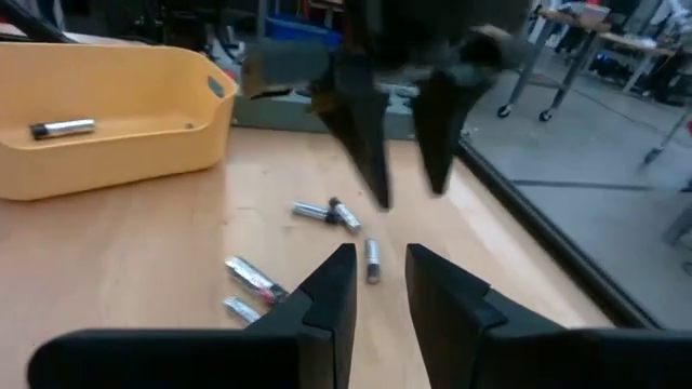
> How far apart, point to point, are the spot at pixel (601, 185) and the spot at pixel (154, 312)?
A: 309.0 cm
B: 528.6 cm
A: 309.0 cm
> Q: distance between the spot at pixel (484, 320) and the spot at pixel (224, 209)?
A: 27.5 cm
B: 5.9 cm
C: 12.8 cm
A: 27.5 cm
> Which is further off, the spot at pixel (484, 320) or the spot at pixel (331, 153)?
A: the spot at pixel (484, 320)
B: the spot at pixel (331, 153)
B: the spot at pixel (331, 153)
> How far is the spot at pixel (378, 152) from where the picture was taken?
A: 90.3 cm
B: 43.0 cm
C: 20.5 cm
D: 9.8 cm
C: 20.5 cm
> What's the depth to the spot at pixel (154, 312)?
A: 21.3 cm
B: 37.8 cm
A: 21.3 cm
> does the spot at pixel (601, 185) exceed 500 cm in distance from the camera
A: Yes
B: No
B: No
> how far is it the spot at pixel (378, 152) to the spot at pixel (331, 153)
A: 37.8 cm
B: 64.8 cm
C: 22.0 cm
D: 111.0 cm
C: 22.0 cm
> How far does the spot at pixel (577, 302) lie from the point of view of this shot?
A: 29.6 cm
B: 16.6 cm
A: 29.6 cm
